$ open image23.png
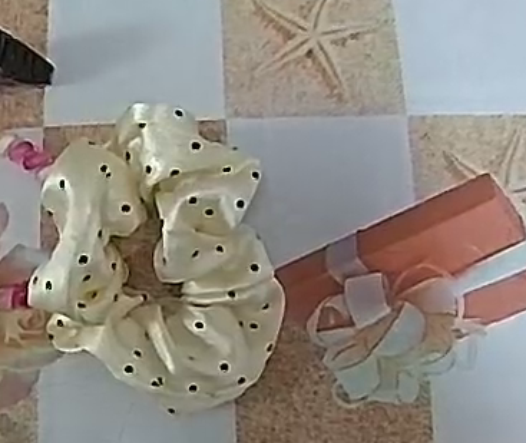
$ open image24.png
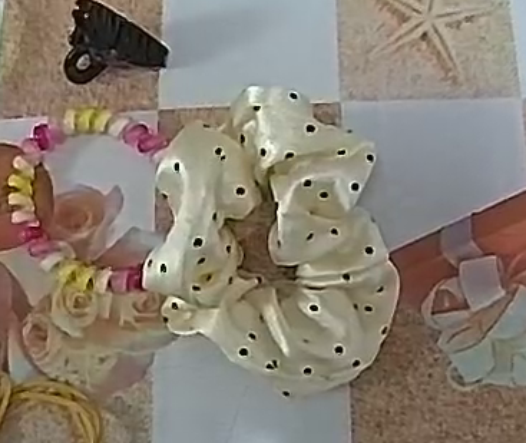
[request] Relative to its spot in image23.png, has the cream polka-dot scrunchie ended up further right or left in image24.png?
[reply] right
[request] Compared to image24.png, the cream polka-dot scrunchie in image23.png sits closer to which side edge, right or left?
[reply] left
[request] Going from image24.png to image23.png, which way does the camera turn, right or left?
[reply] right
